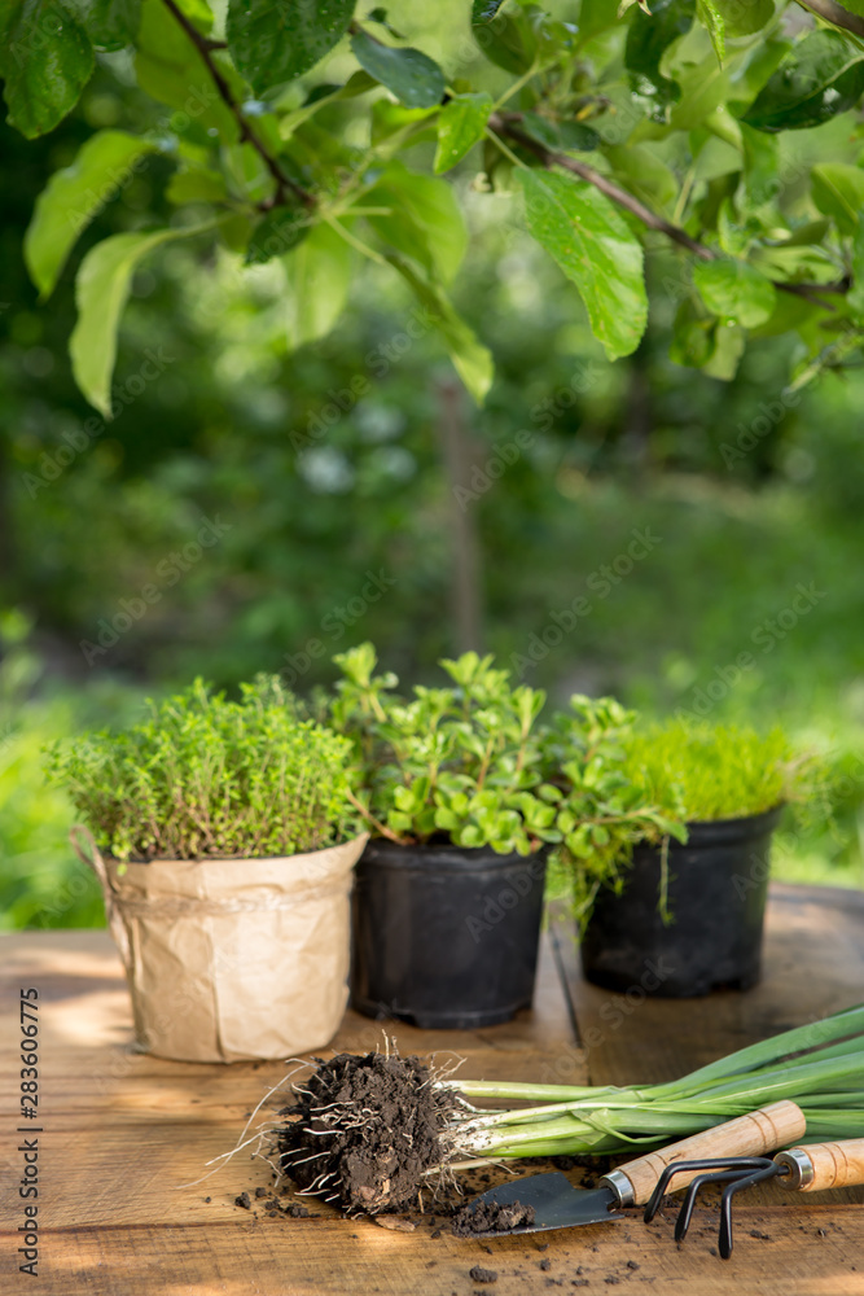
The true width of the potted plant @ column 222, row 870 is 15.0 cm.
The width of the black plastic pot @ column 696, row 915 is 11.3 cm.
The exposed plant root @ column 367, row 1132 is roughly 9.0 cm across.
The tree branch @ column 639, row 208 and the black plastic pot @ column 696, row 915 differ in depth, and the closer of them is the tree branch.
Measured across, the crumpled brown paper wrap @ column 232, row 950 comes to 13.6 cm.
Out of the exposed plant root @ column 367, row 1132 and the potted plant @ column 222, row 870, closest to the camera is the exposed plant root.
